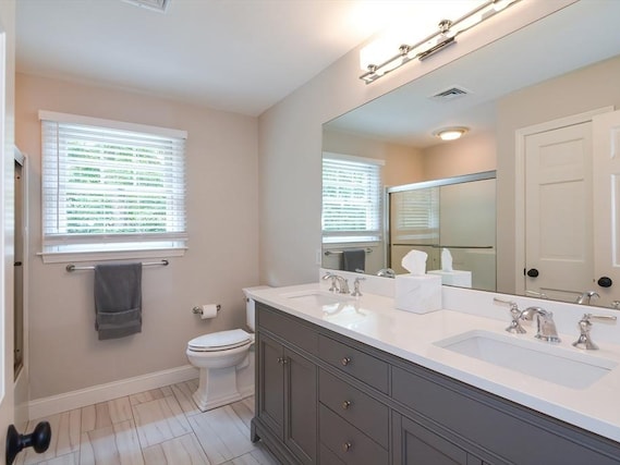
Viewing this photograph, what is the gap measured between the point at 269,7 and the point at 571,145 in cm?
149

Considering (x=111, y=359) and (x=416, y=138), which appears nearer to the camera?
(x=416, y=138)

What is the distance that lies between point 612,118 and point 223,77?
2243 mm

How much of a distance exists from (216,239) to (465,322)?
2.28m

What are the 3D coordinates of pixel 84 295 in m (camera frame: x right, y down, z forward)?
(-1.66, 0.47, 2.57)

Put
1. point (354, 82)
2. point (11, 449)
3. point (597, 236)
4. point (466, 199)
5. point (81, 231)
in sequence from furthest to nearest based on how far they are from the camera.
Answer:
point (81, 231) → point (354, 82) → point (466, 199) → point (597, 236) → point (11, 449)

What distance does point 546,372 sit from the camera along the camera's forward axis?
105cm

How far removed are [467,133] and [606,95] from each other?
0.49 meters

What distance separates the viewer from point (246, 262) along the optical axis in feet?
10.6

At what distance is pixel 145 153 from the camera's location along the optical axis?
2.77 m

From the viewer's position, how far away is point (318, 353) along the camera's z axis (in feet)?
4.88

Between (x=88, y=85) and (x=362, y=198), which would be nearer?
(x=362, y=198)

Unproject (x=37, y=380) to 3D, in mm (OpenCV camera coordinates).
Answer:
(-1882, 1026, 2425)

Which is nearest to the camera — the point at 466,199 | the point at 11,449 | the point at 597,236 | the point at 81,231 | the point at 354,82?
the point at 11,449

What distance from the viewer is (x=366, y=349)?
122 centimetres

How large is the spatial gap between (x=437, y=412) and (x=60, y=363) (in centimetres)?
265

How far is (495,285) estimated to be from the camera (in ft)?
4.55

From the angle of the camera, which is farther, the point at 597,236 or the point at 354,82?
the point at 354,82

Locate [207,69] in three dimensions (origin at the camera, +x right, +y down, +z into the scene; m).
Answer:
(-0.69, -1.11, 2.35)

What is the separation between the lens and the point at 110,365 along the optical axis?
105 inches

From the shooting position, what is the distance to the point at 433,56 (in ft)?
5.24

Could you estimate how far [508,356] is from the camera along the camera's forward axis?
45.1 inches

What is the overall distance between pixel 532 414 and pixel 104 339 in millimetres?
2790
